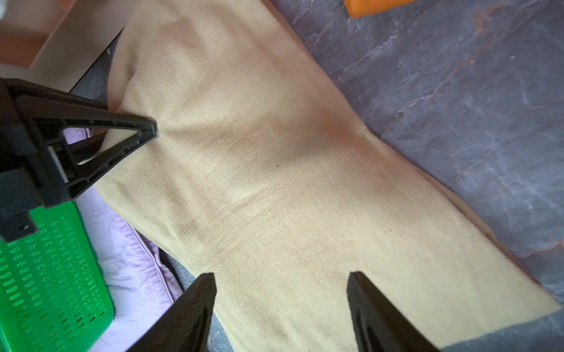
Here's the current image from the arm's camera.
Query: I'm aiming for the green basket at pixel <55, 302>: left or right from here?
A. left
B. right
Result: A. left
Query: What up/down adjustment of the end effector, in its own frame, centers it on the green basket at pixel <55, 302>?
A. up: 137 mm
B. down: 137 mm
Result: B. down: 137 mm
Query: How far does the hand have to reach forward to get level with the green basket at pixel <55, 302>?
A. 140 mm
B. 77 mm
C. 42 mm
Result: B. 77 mm
